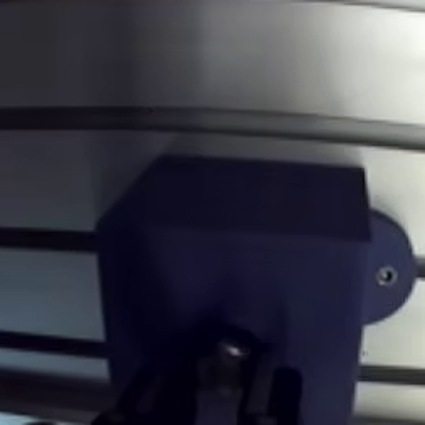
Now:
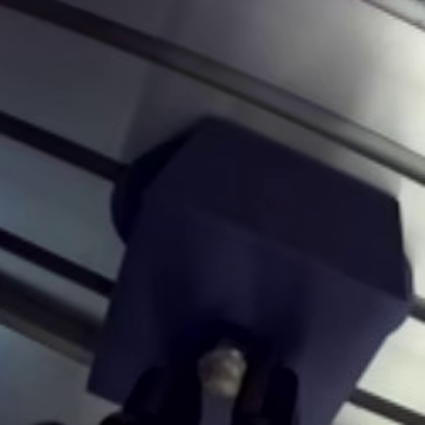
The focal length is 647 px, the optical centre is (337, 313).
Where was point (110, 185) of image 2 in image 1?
[94, 257]
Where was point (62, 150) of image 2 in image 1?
[36, 240]
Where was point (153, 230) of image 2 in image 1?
[107, 277]
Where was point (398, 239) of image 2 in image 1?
[353, 204]
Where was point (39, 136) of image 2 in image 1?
[12, 236]
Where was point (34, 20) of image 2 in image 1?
out of view
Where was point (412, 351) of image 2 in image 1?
out of view
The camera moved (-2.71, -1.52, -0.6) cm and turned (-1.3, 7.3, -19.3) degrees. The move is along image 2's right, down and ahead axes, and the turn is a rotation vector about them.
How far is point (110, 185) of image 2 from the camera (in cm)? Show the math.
In image 1: (94, 257)
Lens distortion: too large to triangulate
Depth by eye ≈ 23.2 cm
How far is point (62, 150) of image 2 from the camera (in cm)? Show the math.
In image 1: (36, 240)
Lens distortion: too large to triangulate
Depth by eye ≈ 23.0 cm
